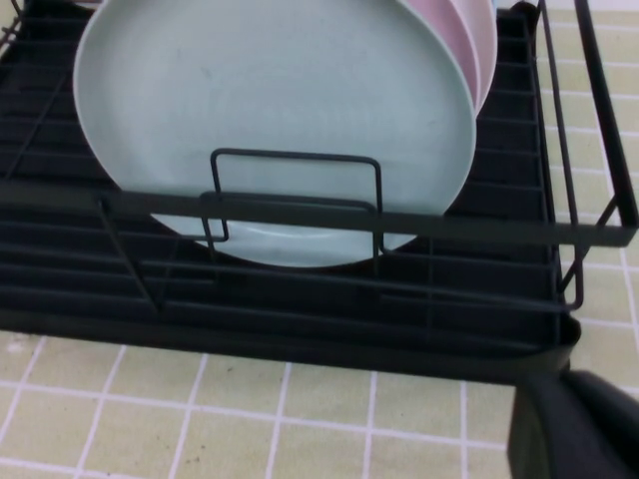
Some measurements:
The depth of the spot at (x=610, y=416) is 9.6 centimetres.
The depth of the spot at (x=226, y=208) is 27.2 centimetres.
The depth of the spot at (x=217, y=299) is 37.8 centimetres.
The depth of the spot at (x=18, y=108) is 47.3 centimetres.
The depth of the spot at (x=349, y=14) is 26.3 centimetres.
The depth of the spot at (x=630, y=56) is 50.4 centimetres.
